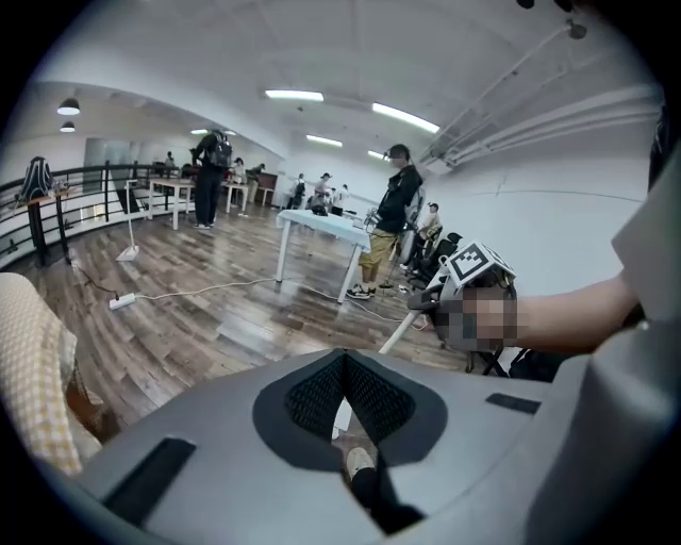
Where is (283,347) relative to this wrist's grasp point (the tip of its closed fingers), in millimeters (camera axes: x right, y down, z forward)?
(-402, 457, 866)

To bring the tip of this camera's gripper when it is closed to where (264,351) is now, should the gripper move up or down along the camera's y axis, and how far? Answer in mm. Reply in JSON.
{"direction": "down", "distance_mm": 457}

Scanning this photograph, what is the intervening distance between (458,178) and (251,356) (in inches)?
199.03

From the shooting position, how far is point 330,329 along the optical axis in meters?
1.272

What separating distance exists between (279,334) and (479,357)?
210.1cm

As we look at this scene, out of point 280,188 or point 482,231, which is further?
point 280,188

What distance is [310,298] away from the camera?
1.565 m

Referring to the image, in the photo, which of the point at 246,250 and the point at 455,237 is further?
the point at 455,237

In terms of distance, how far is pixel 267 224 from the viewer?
3.595 meters

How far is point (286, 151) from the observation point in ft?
16.887

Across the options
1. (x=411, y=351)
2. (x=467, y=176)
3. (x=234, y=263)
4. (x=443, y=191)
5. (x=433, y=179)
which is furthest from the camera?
(x=433, y=179)

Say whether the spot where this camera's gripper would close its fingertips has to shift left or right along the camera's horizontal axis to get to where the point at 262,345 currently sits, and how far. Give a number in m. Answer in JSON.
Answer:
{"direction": "left", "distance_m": 0.532}

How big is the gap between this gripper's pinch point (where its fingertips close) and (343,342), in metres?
1.185

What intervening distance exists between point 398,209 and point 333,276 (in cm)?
120.2

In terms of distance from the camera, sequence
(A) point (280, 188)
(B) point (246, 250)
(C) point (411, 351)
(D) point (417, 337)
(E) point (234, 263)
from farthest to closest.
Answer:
(A) point (280, 188), (B) point (246, 250), (E) point (234, 263), (D) point (417, 337), (C) point (411, 351)

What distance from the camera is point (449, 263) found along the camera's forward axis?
0.248 meters

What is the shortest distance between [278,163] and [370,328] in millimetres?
6760

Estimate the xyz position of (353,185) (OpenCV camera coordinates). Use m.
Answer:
(0.401, -3.148, 5.533)

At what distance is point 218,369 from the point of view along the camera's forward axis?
26.35 inches

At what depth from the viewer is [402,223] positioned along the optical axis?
154.1 centimetres

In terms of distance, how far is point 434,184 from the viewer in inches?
176.87

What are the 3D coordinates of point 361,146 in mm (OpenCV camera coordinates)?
(649, -4429, 4867)

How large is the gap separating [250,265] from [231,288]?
0.521 meters

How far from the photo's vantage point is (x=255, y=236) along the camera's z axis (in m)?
2.627

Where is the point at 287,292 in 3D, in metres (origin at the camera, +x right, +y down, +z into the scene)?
(-0.545, 0.212, 1.537)

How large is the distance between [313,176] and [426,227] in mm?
4621

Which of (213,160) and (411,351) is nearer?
(411,351)
